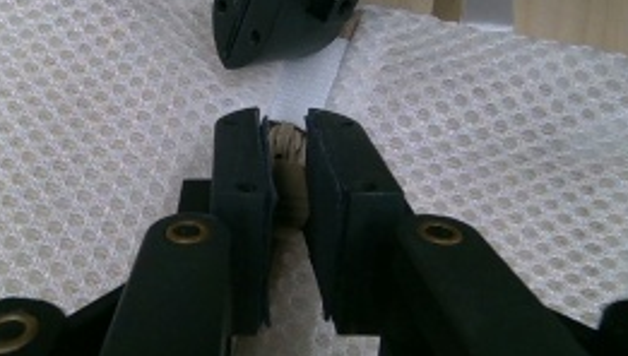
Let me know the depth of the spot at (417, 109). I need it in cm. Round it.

12 centimeters.

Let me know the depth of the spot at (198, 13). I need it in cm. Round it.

12 centimeters.

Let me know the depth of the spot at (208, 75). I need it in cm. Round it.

12 centimeters.

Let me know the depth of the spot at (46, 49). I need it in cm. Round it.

11 centimeters.

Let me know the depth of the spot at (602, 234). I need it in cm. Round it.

12 centimeters.

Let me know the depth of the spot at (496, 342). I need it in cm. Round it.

5 centimeters.

